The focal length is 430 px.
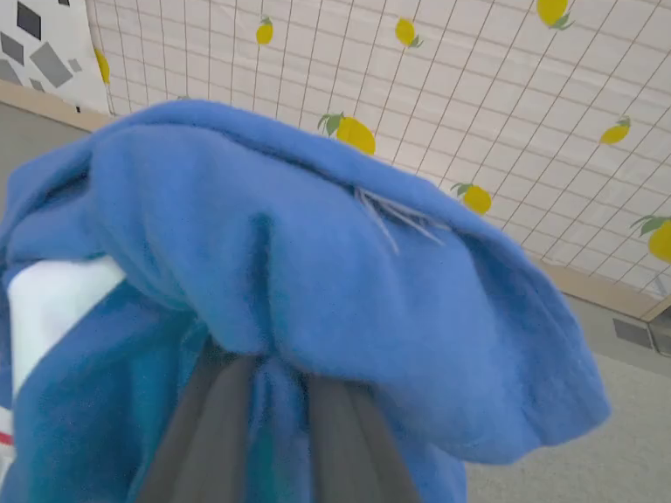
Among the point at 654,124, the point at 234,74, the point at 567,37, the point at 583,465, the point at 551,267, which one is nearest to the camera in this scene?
the point at 583,465

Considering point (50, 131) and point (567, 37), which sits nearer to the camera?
point (567, 37)

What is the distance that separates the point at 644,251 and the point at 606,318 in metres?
0.175

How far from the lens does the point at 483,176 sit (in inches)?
32.47

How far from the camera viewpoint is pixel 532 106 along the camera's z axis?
72.0cm

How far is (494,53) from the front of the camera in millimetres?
676

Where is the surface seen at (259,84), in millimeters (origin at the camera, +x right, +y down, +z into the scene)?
(-142, -319, 785)

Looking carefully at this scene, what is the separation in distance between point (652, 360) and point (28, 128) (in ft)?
4.864

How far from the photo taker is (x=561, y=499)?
0.304 m

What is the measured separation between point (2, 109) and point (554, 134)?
1266mm

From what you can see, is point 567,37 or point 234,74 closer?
point 567,37

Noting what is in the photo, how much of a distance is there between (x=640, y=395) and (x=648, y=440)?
0.044m

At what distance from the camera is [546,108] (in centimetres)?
71.8

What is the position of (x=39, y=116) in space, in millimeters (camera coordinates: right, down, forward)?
(-770, -358, 987)

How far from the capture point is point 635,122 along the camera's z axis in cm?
70.5

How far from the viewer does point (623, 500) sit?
0.315 metres

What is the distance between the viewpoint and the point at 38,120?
0.978m
